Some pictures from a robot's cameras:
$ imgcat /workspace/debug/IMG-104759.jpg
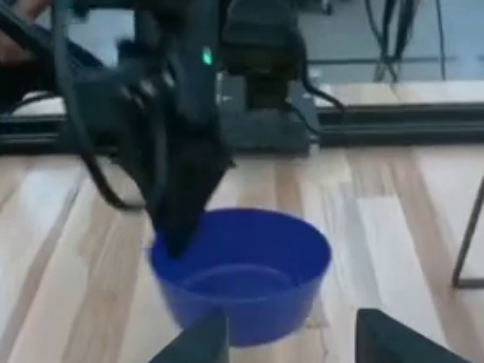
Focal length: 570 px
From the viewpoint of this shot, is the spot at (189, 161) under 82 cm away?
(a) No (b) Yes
b

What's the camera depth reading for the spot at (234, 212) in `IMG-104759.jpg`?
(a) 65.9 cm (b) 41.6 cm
b

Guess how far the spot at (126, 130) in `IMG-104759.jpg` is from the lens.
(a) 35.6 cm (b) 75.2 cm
a

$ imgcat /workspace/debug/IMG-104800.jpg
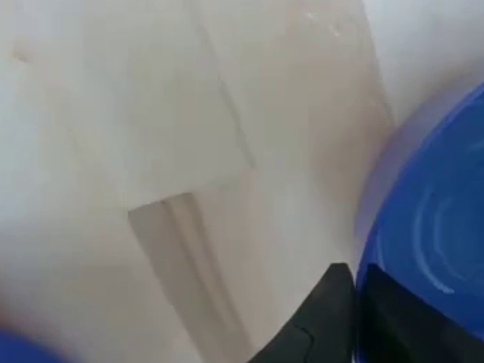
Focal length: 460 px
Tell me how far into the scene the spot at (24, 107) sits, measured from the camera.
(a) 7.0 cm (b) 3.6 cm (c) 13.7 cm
c

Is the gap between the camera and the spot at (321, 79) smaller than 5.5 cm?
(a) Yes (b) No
b

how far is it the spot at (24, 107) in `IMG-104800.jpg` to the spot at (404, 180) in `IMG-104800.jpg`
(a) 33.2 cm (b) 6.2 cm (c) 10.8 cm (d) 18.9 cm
c

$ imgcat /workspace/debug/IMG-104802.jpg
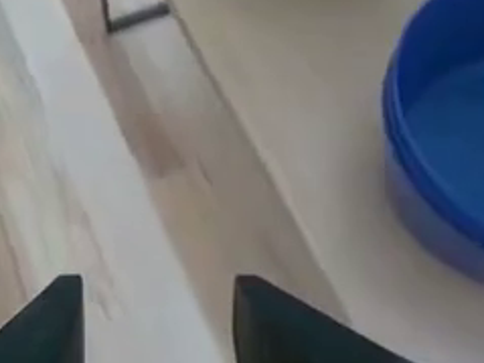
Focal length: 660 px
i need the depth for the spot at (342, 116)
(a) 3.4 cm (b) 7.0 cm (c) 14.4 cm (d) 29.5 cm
d

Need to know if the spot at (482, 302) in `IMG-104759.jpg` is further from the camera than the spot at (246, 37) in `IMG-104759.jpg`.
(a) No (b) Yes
a

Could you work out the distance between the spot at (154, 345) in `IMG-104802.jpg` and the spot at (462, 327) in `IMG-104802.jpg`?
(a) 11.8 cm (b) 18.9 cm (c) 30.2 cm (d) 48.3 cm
b

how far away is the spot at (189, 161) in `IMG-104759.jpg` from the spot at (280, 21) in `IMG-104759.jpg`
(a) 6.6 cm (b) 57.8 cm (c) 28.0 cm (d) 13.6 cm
c

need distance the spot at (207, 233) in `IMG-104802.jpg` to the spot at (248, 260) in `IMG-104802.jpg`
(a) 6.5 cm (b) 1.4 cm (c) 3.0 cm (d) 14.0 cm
c

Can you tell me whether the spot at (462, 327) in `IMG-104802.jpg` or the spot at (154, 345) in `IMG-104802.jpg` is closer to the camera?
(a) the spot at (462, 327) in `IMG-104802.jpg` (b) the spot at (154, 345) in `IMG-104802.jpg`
a

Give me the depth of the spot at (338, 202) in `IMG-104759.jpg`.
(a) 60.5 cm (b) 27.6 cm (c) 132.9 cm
a

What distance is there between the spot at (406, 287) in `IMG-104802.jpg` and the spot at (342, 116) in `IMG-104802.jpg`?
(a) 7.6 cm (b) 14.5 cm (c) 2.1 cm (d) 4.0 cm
a

